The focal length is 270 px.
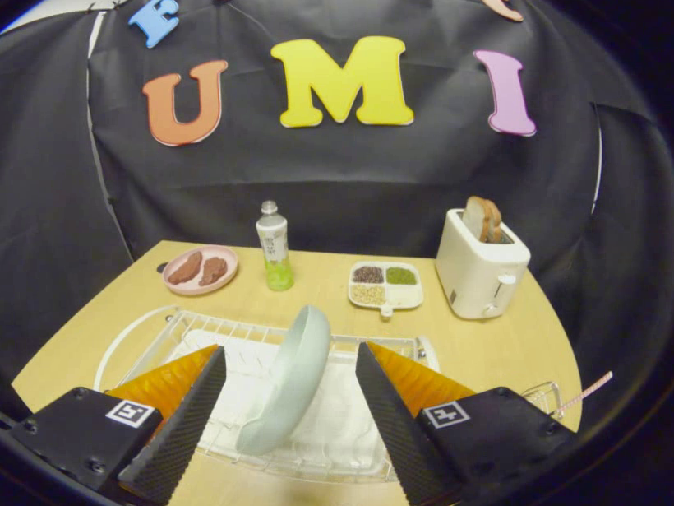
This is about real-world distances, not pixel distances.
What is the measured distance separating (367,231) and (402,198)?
152 millimetres

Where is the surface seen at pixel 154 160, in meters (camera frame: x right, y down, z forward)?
(-0.600, -0.357, 0.677)

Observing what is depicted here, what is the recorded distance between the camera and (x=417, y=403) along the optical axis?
87 mm

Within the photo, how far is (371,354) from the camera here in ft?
0.446

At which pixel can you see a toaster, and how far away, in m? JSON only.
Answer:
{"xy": [480, 272], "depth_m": 0.434}

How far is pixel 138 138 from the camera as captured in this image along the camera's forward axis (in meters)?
0.625

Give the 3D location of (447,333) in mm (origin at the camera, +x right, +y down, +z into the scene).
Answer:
(226, 183, 475)

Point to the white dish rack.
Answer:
(150, 338)

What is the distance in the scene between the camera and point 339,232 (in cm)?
79.0

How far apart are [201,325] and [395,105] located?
2.447 ft

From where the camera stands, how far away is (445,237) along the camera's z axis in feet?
1.968

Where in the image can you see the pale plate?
(289,379)

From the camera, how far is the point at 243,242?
0.832 m

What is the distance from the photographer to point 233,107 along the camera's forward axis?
596mm

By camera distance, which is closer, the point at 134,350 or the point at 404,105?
the point at 134,350

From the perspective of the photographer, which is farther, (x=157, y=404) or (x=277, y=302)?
(x=277, y=302)

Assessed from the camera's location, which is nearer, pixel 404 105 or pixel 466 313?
pixel 466 313

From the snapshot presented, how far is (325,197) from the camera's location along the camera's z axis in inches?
28.88

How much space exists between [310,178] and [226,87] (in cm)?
40.5

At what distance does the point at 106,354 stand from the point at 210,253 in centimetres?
44.6
